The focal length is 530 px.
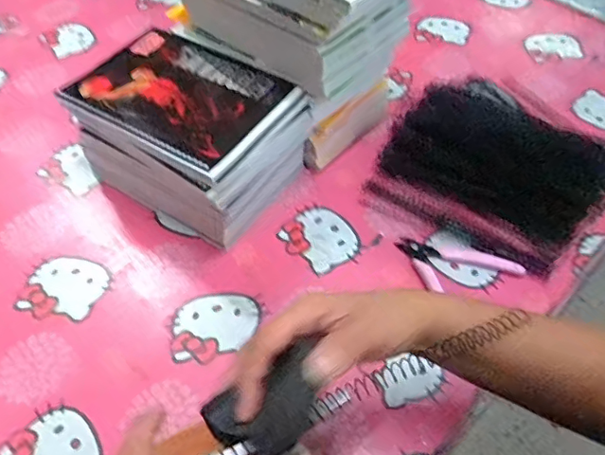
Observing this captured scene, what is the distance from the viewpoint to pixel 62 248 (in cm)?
55.6

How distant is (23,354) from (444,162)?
18.76 inches

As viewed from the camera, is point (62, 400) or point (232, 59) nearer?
point (62, 400)

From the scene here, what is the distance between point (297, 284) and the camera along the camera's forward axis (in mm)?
535

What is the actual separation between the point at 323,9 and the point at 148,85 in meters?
0.196

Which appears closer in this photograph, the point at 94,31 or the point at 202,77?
the point at 202,77

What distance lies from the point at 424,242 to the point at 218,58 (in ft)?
0.966

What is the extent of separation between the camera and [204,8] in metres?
0.559

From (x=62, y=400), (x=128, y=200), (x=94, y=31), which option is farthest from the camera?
(x=94, y=31)

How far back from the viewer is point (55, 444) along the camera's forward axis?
1.429 feet

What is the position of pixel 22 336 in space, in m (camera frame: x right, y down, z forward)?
(-0.263, 0.102, 0.494)

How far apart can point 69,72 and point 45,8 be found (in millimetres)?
199

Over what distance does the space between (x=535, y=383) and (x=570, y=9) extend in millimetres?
716

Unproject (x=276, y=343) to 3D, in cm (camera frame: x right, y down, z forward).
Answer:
(-1.5, 6.8, 31.1)

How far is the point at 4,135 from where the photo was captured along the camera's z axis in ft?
2.173

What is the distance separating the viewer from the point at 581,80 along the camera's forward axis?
0.774 meters

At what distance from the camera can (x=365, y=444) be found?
0.443 m

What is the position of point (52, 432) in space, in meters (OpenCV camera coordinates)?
(-0.210, 0.172, 0.441)

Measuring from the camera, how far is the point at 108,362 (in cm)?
48.3

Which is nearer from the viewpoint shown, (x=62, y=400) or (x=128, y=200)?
(x=62, y=400)

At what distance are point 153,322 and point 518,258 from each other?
1.223 feet

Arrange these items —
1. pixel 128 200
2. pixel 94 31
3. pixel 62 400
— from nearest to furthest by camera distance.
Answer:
pixel 62 400
pixel 128 200
pixel 94 31

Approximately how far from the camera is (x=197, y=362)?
1.585ft
